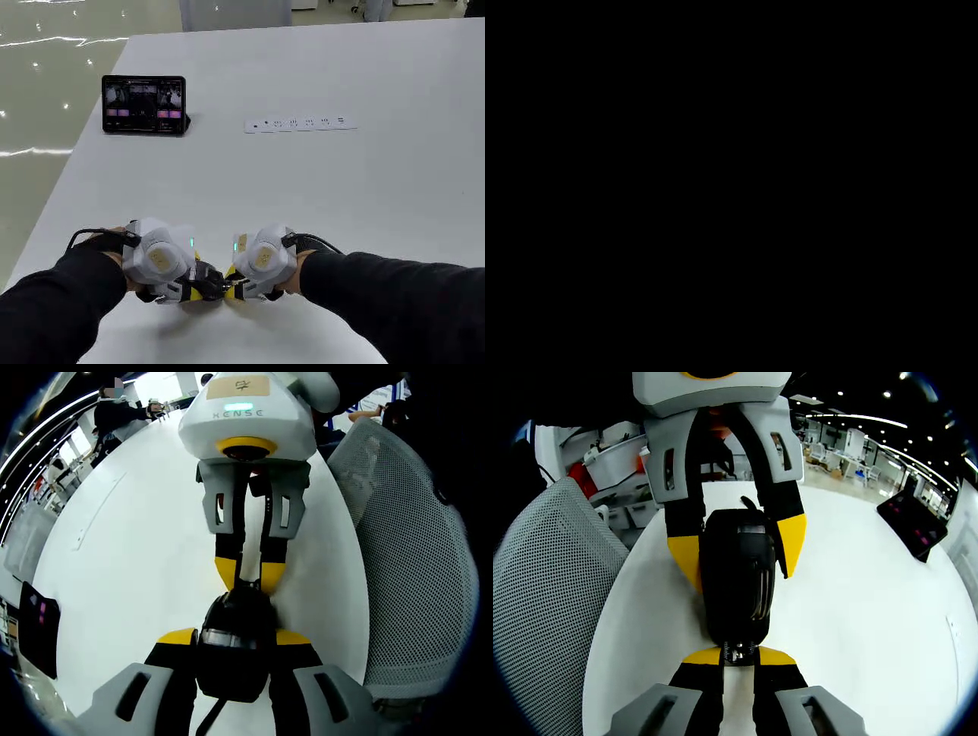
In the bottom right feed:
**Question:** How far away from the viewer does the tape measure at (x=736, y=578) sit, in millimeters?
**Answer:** 97 millimeters

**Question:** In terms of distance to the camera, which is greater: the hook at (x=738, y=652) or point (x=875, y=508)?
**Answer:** point (x=875, y=508)

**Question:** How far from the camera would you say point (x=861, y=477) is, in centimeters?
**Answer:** 301.1 centimeters

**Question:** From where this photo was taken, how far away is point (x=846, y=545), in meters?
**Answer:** 0.222 meters

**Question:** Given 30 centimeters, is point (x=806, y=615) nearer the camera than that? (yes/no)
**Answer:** yes

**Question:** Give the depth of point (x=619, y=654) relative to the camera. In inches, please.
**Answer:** 4.3 inches

